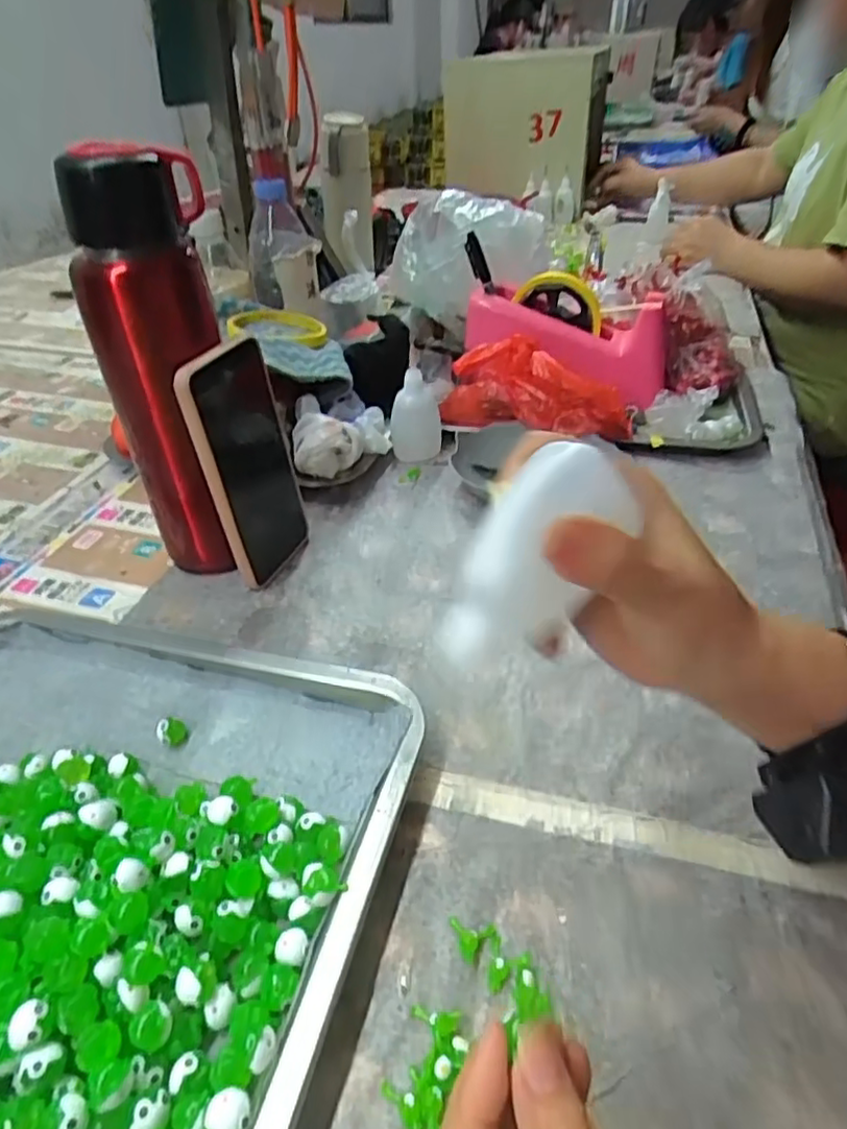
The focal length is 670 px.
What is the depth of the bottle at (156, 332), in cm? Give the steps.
Endpoints: (122, 143), (185, 571)
True size: about 28.9 cm
Size in the image = sqrt((185 - 122)^2 + (571 - 143)^2) = 433 px
Depth = focal length * true size / size in the image = 670 * 28.9 / 433 = 44.7 cm
